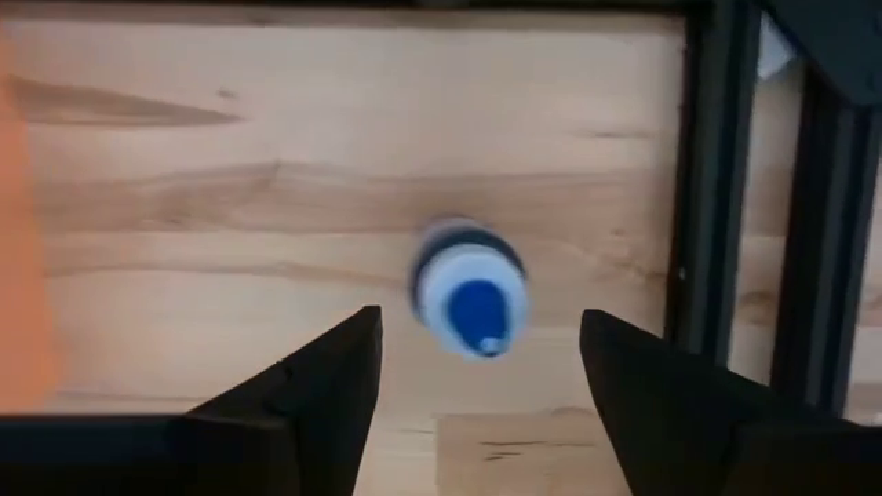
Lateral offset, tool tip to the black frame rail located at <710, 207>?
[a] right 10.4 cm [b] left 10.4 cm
a
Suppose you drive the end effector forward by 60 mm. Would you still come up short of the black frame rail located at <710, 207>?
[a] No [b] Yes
b
